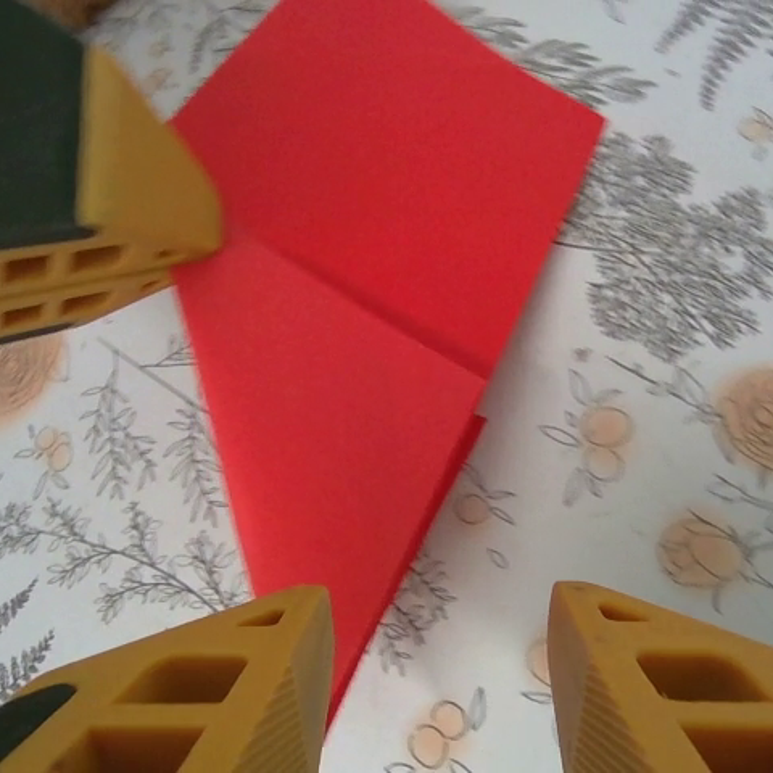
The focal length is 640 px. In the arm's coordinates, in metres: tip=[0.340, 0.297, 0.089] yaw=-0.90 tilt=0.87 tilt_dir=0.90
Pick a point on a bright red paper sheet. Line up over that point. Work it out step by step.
Bright red paper sheet: at (396, 173)
Where the gripper would land: (515, 625)
Offset right in the picture ~ -0.019 m
Offset up in the picture ~ 0.112 m
Picture right, in the arm's axes = (cos(yaw), sin(yaw)) = (cos(-0.90), sin(-0.90)) = (0.622, -0.783)
Picture up, in the arm's axes = (-sin(yaw), cos(yaw)) = (0.783, 0.622)
Move = offset right * picture right + offset up * picture up = -0.019 * (0.622, -0.783) + 0.112 * (0.783, 0.622) = (0.076, 0.085) m
Target = tip + move = (0.340, 0.297) + (0.076, 0.085) = (0.416, 0.382) m
Distance to move = sqrt(0.076**2 + 0.085**2) = 0.114 m
Lined up to begin with (within 0.02 m)? 0.114 >= 0.02, so no
